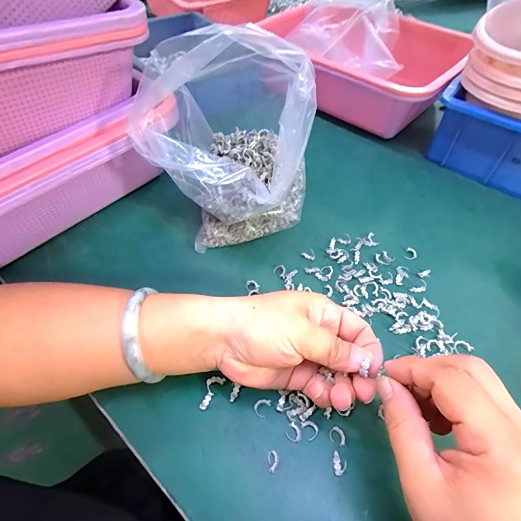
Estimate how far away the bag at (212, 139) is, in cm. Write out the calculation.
Opposite edges: (215, 23), (215, 247)
Actual size ≈ 21.4 cm
Size in the image = 247 - 23 = 224 px
Focal length ≈ 330 px
Distance from the camera = focal length * actual size / size in the image = 330 * 21.4 / 224 = 31.5 cm
